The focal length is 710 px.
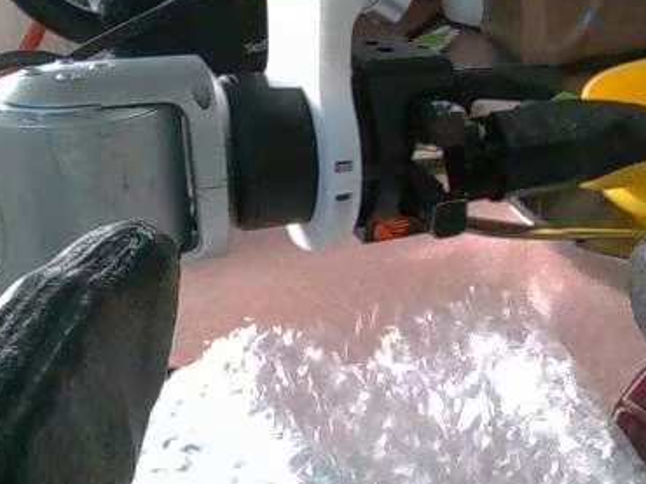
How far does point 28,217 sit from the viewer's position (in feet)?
0.573

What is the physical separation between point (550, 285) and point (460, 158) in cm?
9.2

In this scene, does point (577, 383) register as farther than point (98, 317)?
Yes

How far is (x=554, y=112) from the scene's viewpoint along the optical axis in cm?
22.0

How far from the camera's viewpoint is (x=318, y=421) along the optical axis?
197 millimetres

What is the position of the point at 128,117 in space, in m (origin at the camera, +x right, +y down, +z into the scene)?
(-0.049, -0.032, 0.181)

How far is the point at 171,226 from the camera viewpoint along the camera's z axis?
0.196m

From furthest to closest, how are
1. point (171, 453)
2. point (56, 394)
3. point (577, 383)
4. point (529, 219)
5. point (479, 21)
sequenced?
point (479, 21)
point (529, 219)
point (171, 453)
point (577, 383)
point (56, 394)

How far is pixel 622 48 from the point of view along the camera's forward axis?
45.4 cm

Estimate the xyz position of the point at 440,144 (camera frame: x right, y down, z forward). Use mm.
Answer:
(35, -29, 204)

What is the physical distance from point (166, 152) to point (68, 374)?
0.423 feet

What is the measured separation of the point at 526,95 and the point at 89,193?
0.143 m

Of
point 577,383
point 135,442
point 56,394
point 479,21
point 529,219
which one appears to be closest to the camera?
point 56,394

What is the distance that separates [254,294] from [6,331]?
0.241 m

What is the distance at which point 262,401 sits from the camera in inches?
8.27

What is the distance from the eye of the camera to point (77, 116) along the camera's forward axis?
0.177 metres

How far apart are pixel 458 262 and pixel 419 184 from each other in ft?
0.316

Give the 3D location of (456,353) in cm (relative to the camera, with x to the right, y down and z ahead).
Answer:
(3.9, 3.2, 20.1)

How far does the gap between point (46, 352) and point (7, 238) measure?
11.9cm

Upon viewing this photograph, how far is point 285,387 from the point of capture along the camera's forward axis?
0.694ft

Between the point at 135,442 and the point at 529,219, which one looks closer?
the point at 135,442

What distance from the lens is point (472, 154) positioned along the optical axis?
210 millimetres

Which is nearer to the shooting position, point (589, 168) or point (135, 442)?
point (135, 442)
